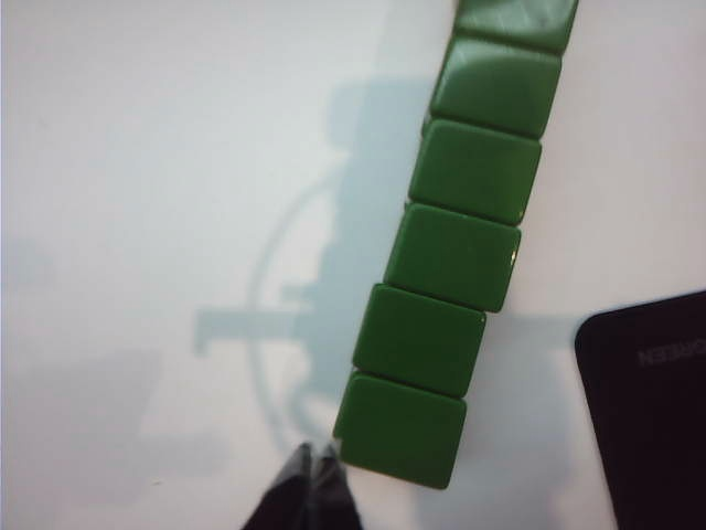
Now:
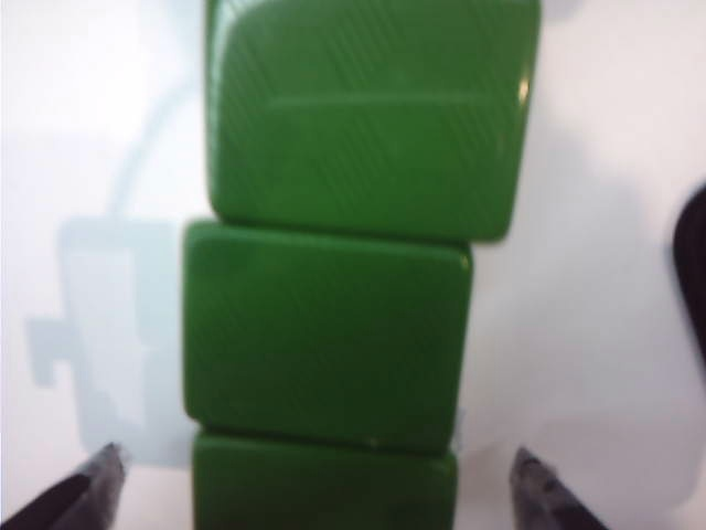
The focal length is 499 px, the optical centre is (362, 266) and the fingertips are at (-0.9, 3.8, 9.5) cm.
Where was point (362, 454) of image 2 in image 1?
[425, 392]
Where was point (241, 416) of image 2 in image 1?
[378, 367]
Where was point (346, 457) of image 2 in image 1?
[419, 392]
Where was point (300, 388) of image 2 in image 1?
[405, 358]
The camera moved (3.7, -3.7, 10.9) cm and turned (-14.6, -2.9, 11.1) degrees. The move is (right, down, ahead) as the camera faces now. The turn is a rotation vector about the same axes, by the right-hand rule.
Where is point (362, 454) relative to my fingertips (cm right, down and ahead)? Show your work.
Match in image 1: (425, 392)
Lens distortion: small
Corrected for the turn = (425, 392) rotated by (14.6, 2.9, -11.1) degrees = (459, 247)
Shift in y = 247 - 454 = -207 px
Pixels from centre = 247 - 266 = -19 px
Depth = (focal length · move down - pixels from centre · move ahead) / shift = (499 · (-3.7) - (-19) · 10.9) / (-207) = (-1846.3 - (-207.1)) / (-207) = -1639.2 / (-207) = 7.9 cm
Right of the camera = (x - centre x) · depth / focal length = (362 - 362) · 7.9 / 499 = 0.0 cm
Down from the camera = (y - centre y) · depth / focal length = (454 - 266) · 7.9 / 499 = 3.0 cm
From the fingertips = (right, down, depth) - fingertips = (0.0, 3.0, 7.9) - (-0.9, 3.8, 9.5) = (0.9, -0.8, -1.6) cm
Between the fingers? maybe
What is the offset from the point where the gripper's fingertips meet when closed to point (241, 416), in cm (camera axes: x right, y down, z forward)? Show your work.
Match in image 1: (378, 367)
Lens distortion: small
Corrected for the turn = (378, 367) rotated by (14.6, 2.9, -11.1) degrees = (410, 232)
Shift in y = 232 - 416 = -184 px
Pixels from centre = 232 - 266 = -34 px
Depth = (focal length · move down - pixels from centre · move ahead) / shift = (499 · (-3.7) - (-34) · 10.9) / (-184) = (-1846.3 - (-370.6)) / (-184) = -1475.7 / (-184) = 8.0 cm
Right of the camera = (x - centre x) · depth / focal length = (241 - 362) · 8.0 / 499 = -1.9 cm
Down from the camera = (y - centre y) · depth / focal length = (416 - 266) · 8.0 / 499 = 2.4 cm
From the fingertips = (right, down, depth) - fingertips = (-1.9, 2.4, 8.0) - (-0.9, 3.8, 9.5) = (-1.0, -1.4, -1.5) cm
Between the fingers? no
